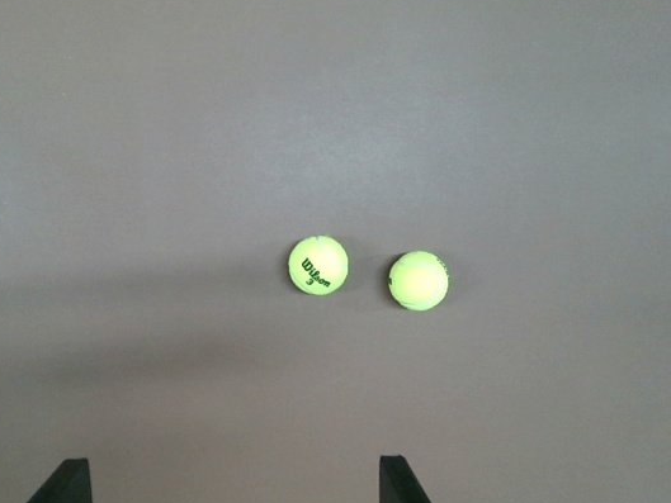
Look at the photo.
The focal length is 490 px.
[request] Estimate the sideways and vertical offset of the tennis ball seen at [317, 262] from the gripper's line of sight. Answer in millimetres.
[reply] Slide 68 mm right and 43 mm up.
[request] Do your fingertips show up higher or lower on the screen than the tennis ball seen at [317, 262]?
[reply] In the image, the fingertips appear lower than the tennis ball seen at [317, 262].
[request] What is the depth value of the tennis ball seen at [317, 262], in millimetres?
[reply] Somewhere near 533 mm.
